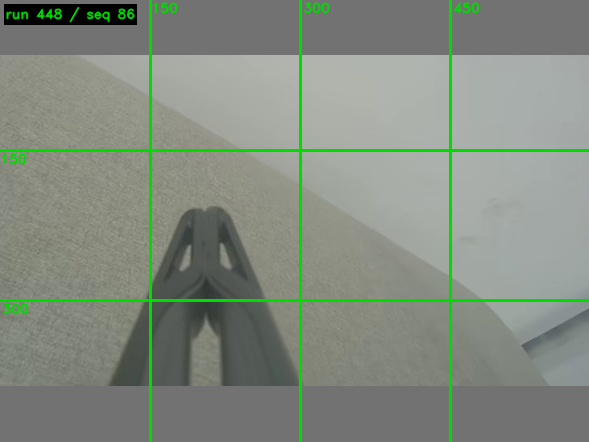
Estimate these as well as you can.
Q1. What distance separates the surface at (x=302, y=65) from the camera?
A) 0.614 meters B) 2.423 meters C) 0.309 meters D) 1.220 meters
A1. A

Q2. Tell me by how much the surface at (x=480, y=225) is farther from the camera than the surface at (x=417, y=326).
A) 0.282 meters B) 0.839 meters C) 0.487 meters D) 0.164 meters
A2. C

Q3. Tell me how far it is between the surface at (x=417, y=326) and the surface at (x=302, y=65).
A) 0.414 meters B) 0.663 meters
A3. A

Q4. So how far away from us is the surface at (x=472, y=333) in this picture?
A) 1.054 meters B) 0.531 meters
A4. B

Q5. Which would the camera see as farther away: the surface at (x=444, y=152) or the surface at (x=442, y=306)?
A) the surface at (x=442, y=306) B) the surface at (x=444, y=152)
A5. B

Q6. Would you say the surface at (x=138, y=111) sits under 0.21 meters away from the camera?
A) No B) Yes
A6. A

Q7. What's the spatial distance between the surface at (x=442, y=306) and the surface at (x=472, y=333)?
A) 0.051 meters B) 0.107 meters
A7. A

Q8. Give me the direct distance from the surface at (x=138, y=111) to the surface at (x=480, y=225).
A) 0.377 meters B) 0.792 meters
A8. B

